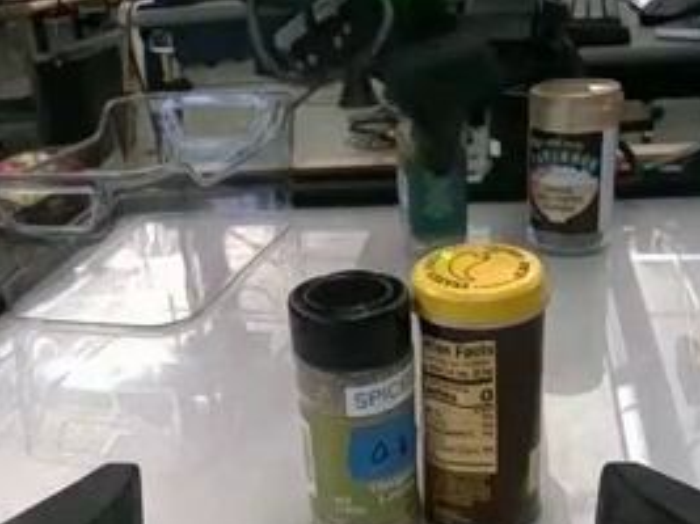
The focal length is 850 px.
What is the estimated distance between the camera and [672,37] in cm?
109.4

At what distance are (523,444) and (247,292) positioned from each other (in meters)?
0.310

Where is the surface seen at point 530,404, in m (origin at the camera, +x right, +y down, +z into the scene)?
(0.067, 0.054, 0.317)

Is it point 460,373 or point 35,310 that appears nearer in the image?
point 460,373

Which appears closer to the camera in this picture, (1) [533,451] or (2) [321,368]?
(2) [321,368]

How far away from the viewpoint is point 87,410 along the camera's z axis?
1.488 feet

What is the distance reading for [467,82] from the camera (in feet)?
1.663

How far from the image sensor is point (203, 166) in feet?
1.926

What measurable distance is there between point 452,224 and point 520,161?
127mm

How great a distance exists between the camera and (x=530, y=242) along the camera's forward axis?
63.7cm

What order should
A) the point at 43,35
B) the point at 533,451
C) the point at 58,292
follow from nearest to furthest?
1. the point at 533,451
2. the point at 58,292
3. the point at 43,35

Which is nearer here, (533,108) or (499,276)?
(499,276)

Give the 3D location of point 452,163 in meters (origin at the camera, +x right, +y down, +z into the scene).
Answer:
(0.068, -0.065, 0.589)

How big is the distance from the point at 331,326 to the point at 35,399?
10.04 inches

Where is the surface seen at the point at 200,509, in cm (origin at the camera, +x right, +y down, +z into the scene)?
(-6.7, 11.0, 36.6)

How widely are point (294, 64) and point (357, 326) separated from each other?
239 mm

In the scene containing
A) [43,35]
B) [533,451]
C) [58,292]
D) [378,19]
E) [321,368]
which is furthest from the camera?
[43,35]

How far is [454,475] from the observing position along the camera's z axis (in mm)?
324

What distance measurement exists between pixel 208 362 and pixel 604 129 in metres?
0.305

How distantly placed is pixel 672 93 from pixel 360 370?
0.896 m

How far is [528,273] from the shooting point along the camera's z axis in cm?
30.4

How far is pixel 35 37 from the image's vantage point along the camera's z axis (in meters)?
4.947

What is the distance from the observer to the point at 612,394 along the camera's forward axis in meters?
0.431
